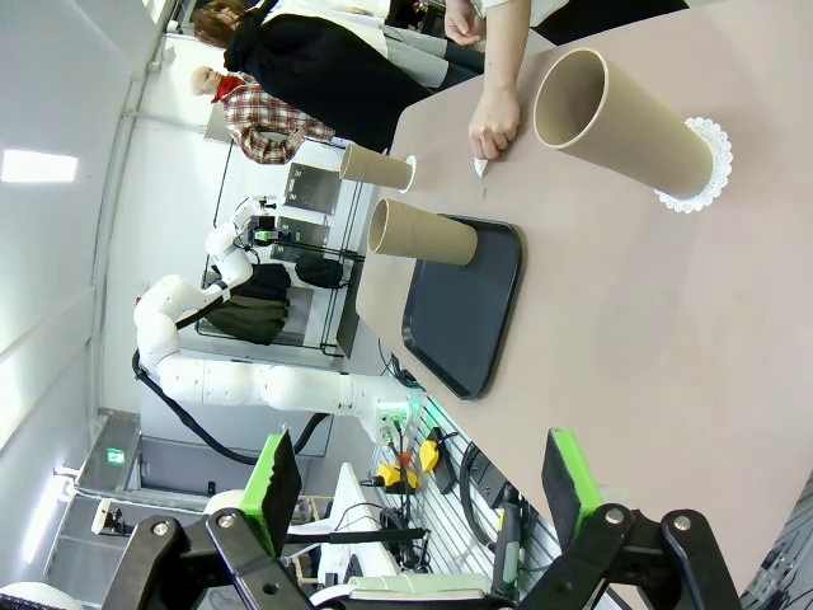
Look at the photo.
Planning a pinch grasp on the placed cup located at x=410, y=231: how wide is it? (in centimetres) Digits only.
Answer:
7
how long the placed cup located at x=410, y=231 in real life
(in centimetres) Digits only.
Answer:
17
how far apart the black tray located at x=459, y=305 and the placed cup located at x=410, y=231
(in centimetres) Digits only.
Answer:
16
